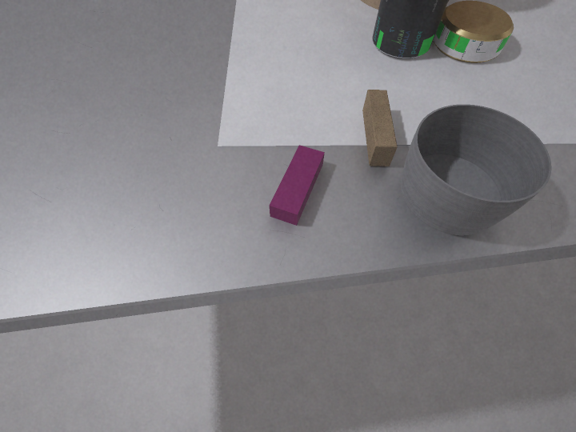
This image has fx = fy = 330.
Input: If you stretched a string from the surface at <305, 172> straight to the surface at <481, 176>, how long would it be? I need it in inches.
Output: 6.6
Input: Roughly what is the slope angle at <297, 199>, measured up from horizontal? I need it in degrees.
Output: 0
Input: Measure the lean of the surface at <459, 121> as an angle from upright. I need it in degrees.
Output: 3
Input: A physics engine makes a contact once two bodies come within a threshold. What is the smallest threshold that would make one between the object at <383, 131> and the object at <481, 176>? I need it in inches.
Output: 0.4
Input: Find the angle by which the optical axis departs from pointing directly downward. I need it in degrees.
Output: 31
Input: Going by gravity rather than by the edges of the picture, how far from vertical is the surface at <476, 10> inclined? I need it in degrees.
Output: 90
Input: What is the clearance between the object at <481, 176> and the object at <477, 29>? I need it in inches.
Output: 6.1
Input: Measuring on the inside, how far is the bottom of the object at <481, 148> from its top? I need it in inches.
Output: 2.2
